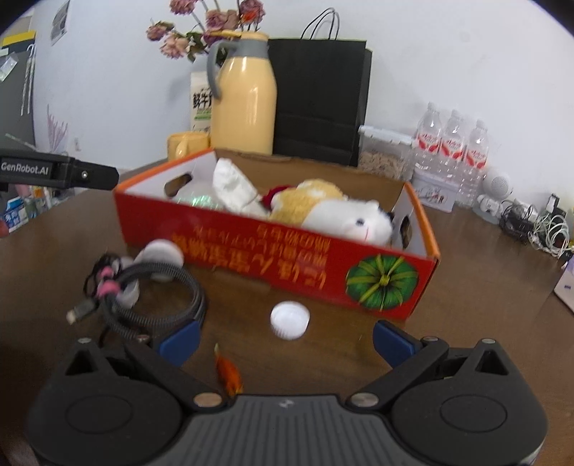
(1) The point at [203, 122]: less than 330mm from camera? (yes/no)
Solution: No.
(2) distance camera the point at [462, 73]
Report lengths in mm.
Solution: 416mm.
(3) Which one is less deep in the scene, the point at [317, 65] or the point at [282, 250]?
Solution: The point at [282, 250].
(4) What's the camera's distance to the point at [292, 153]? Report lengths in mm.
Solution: 601mm.
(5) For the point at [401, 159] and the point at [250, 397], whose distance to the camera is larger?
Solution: The point at [401, 159].
